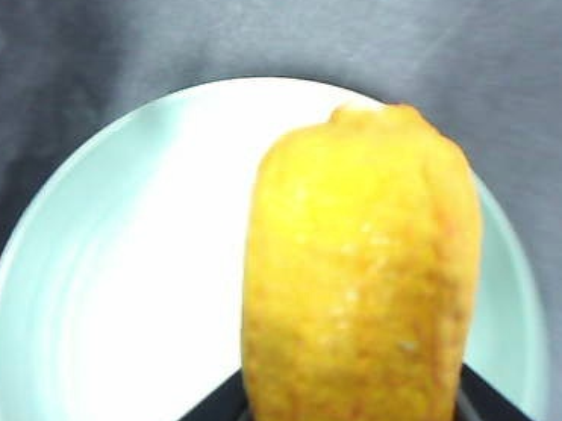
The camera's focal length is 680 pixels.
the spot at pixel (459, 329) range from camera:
9.9 cm
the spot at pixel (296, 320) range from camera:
9.5 cm
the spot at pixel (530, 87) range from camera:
29.0 cm
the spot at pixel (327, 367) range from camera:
9.3 cm
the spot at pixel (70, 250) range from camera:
26.7 cm
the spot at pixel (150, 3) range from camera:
29.5 cm
